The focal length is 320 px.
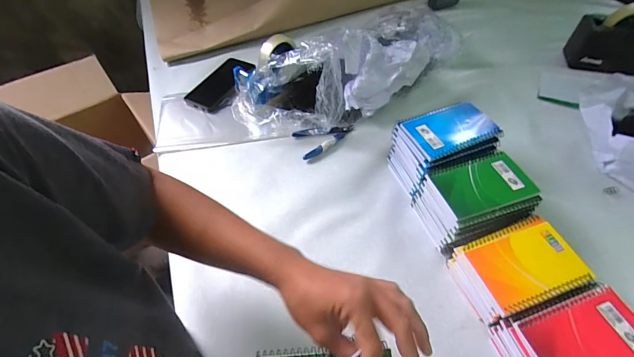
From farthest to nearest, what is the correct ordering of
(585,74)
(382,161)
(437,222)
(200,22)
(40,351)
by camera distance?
1. (200,22)
2. (585,74)
3. (382,161)
4. (437,222)
5. (40,351)

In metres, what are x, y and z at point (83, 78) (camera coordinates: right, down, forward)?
(-0.635, -0.270, 0.882)

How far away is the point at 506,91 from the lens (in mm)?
678

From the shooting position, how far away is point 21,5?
1.042 meters

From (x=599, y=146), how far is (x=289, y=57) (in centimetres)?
54.7

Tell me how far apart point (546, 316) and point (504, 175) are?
0.188 m

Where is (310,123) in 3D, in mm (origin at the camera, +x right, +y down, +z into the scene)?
(-13, -106, 624)

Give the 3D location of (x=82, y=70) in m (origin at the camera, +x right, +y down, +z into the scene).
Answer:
(-0.635, -0.292, 0.880)

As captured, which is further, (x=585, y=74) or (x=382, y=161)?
(x=585, y=74)

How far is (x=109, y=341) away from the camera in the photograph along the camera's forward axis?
0.199 m

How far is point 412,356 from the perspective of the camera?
264mm

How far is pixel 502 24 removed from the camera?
0.873m

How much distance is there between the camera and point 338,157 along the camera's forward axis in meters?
0.597

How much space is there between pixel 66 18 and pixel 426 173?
1309 mm

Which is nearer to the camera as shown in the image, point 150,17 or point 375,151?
point 375,151

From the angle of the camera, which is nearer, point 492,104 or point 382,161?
point 382,161

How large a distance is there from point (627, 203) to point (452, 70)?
384 millimetres

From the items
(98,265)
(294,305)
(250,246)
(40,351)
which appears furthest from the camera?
(250,246)

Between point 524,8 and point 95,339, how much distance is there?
1.170m

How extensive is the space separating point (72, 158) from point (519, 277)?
47.1 centimetres

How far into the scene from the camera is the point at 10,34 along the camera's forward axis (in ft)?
3.622

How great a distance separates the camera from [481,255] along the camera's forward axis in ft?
1.346

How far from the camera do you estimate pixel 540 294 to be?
1.240 feet
